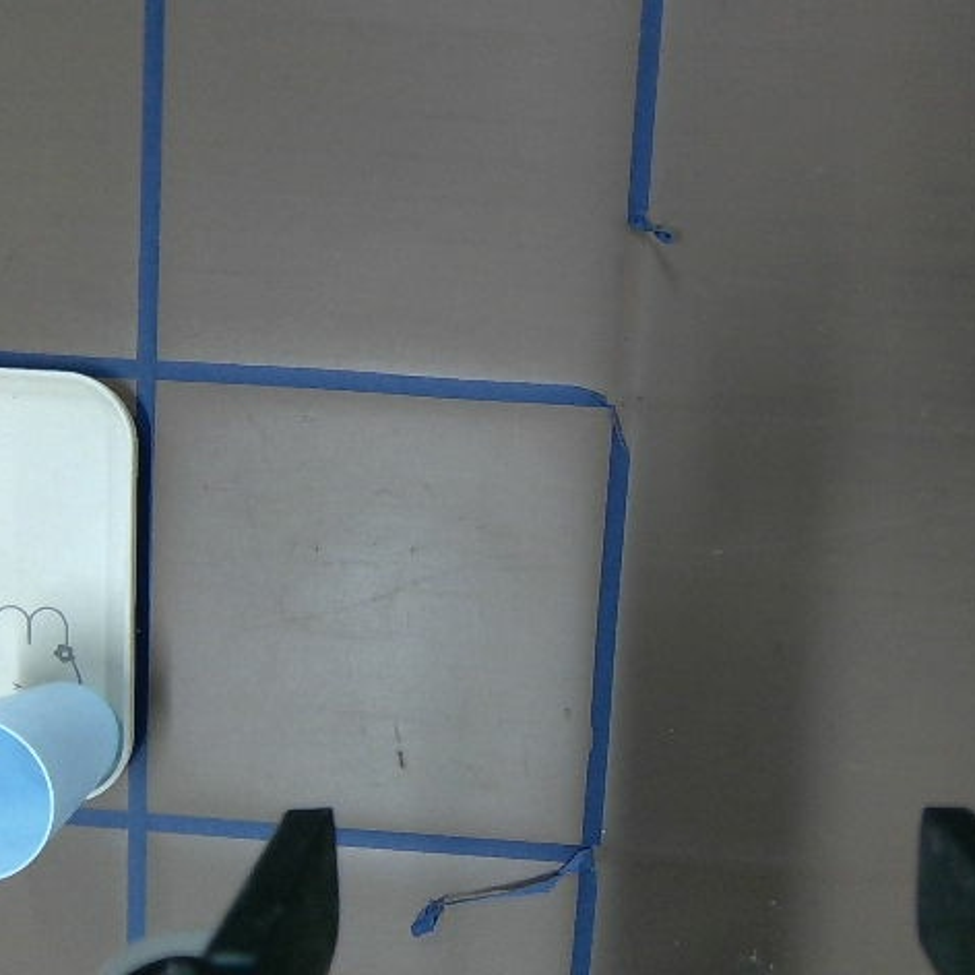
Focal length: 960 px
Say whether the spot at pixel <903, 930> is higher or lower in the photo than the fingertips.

lower

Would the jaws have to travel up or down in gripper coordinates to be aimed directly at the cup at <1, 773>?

down

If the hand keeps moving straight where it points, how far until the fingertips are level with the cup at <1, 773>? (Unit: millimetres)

303 mm

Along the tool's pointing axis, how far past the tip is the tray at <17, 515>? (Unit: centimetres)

32.8 cm

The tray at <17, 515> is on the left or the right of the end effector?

left

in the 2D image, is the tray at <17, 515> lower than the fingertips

no

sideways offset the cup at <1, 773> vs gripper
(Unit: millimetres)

left 295 mm

